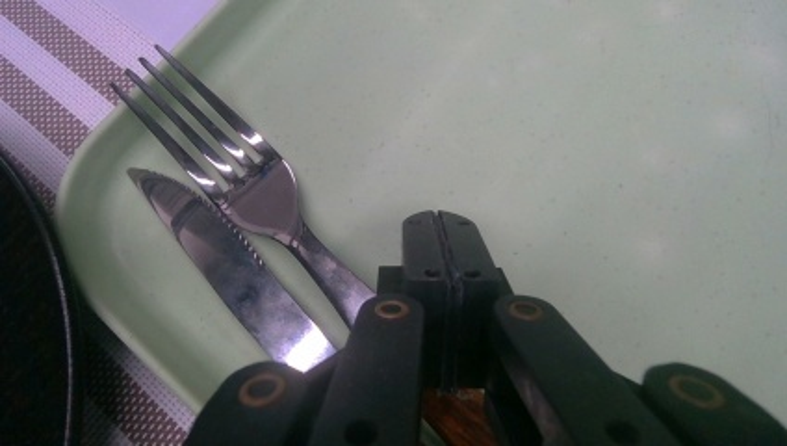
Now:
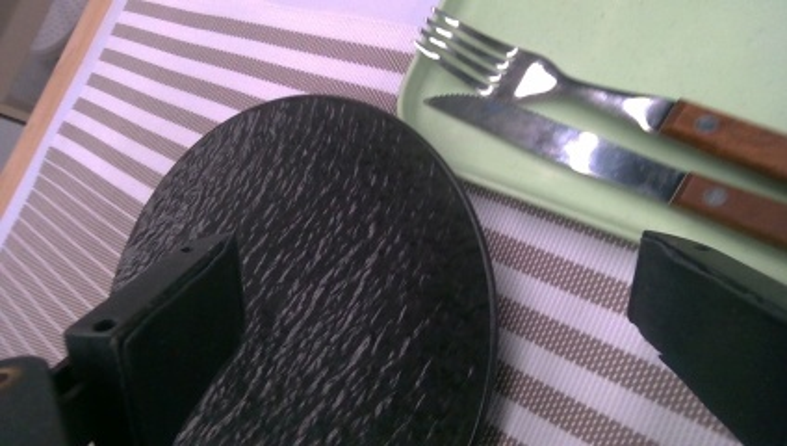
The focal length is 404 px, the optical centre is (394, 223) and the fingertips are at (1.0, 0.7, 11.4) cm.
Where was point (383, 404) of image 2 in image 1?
out of view
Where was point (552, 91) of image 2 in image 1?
[284, 231]
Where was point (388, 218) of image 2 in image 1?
out of view
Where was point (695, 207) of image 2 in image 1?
out of view
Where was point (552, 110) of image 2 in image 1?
[277, 254]
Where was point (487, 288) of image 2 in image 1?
out of view
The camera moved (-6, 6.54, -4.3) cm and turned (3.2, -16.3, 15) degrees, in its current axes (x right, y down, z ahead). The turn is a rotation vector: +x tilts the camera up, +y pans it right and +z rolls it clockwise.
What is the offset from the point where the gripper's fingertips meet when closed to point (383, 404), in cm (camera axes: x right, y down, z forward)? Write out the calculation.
Match in image 1: out of view, so can't triangulate
Depth by eye ≈ 15.5 cm
Right of the camera = (x - centre x) · depth / focal length = (383 - 394) · 15.5 / 404 = -0.4 cm
Down from the camera = (y - centre y) · depth / focal length = (404 - 223) · 15.5 / 404 = 6.9 cm
From the fingertips = (right, down, depth) - fingertips = (-0.4, 6.9, 15.5) - (1.0, 0.7, 11.4) = (-1.4, 6.2, 4.1) cm
Between the fingers? no
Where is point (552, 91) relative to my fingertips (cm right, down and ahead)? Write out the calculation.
Match in image 1: (284, 231)
Lens distortion: small
Without the rotation = (284, 231) rotated by (-3.2, 16.3, -15) degrees = (409, 266)
Parallax in y = 266 - 91 = 175 px
Pixels from centre = 266 - 223 = 43 px
Depth = (focal length · move down - pixels from centre · move ahead) / parallax = (404 · 6.54 - 43 · (-4.3)) / 175 = (2642.16 - (-184.9)) / 175 = 2827.06 / 175 = 16.2 cm
Right of the camera = (x - centre x) · depth / focal length = (552 - 394) · 16.2 / 404 = 6.3 cm
Down from the camera = (y - centre y) · depth / focal length = (91 - 223) · 16.2 / 404 = -5.3 cm
From the fingertips = (right, down, depth) - fingertips = (6.3, -5.3, 16.2) - (1.0, 0.7, 11.4) = (5.3, -6.0, 4.8) cm
Between the fingers? no
